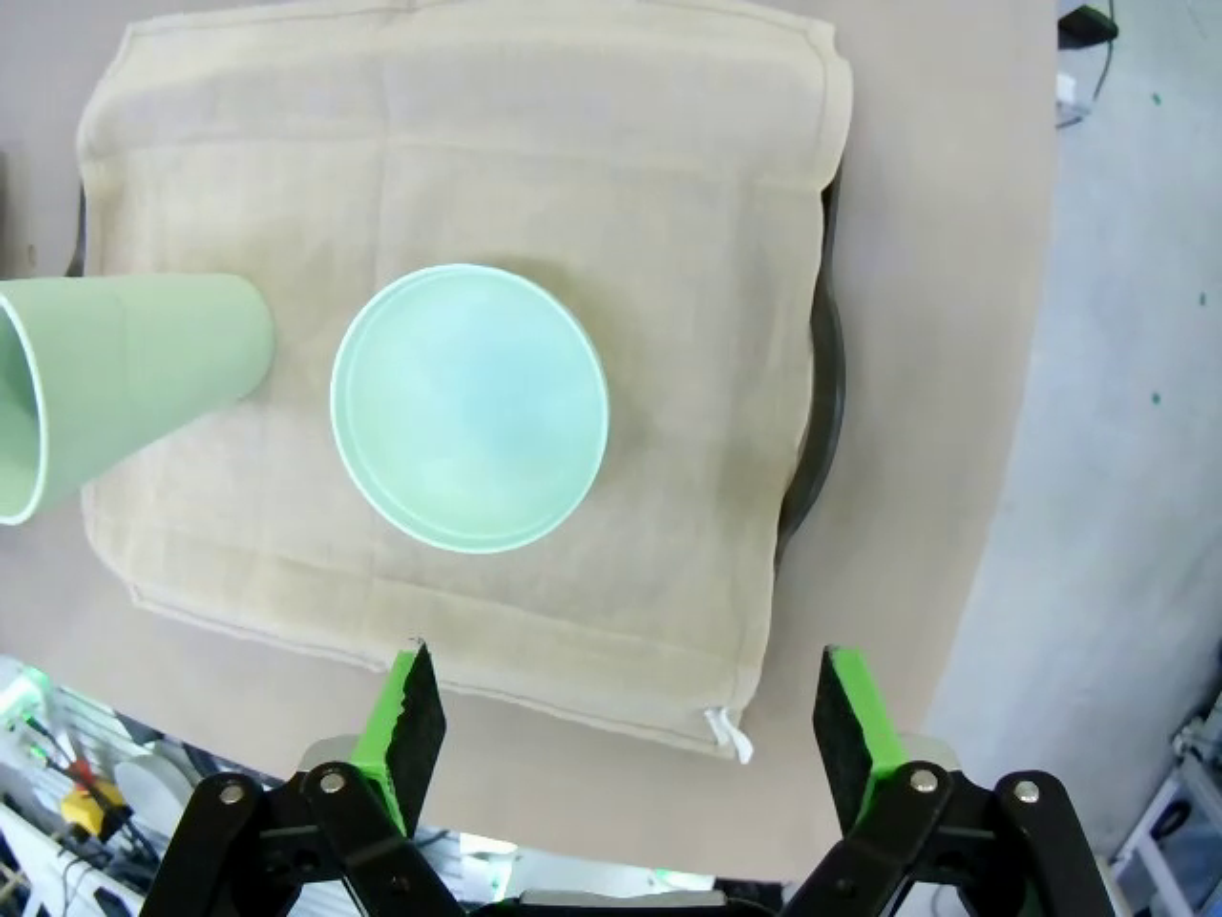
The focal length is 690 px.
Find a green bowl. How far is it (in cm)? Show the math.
Position in the image: (468, 407)
Endpoints: (469, 264), (469, 553)
Size in pixels = 553 - 264 = 289 px
Physical size ≈ 11.4 cm
Distance = focal length * physical size / size in pixels = 690 * 11.4 / 289 = 27.2 cm
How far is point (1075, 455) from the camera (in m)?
1.15
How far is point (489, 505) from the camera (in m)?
0.29
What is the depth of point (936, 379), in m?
0.29
